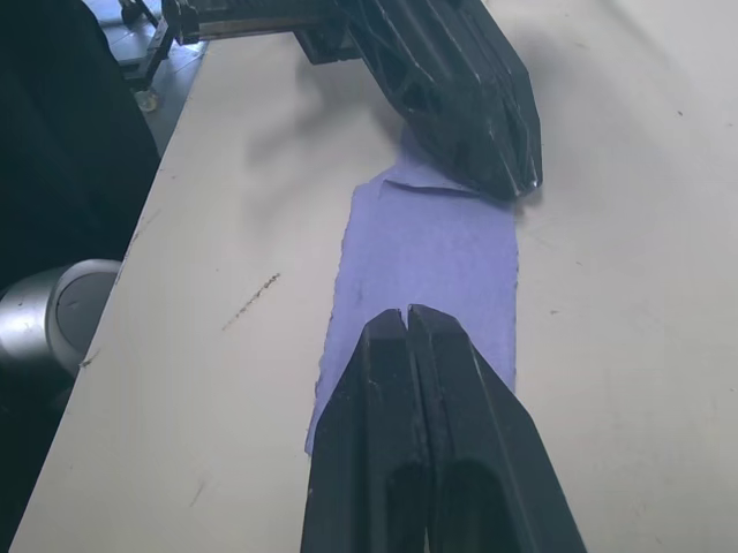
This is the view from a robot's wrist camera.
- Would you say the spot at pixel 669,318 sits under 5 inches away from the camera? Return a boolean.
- True
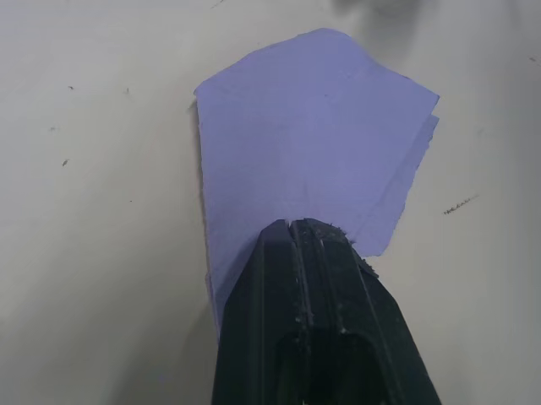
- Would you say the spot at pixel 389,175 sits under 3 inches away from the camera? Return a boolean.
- False
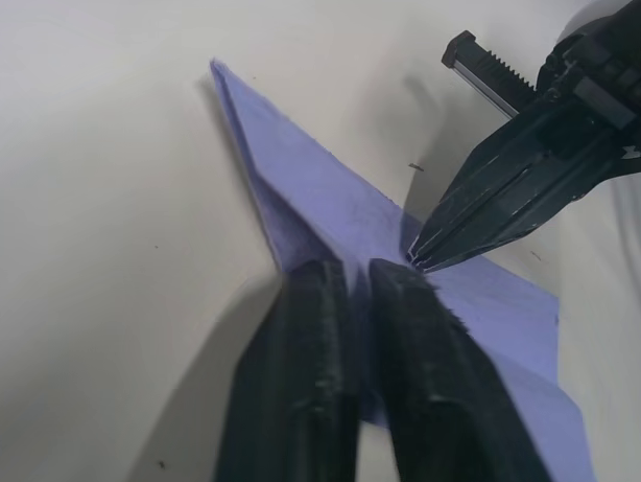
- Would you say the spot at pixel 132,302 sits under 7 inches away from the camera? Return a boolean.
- True
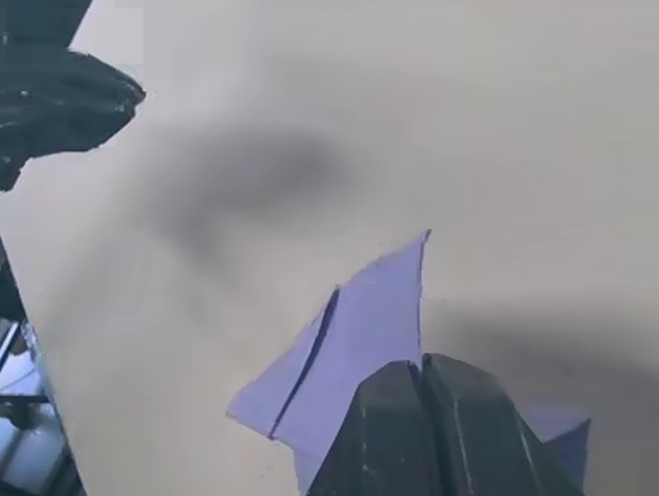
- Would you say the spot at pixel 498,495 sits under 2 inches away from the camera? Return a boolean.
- False
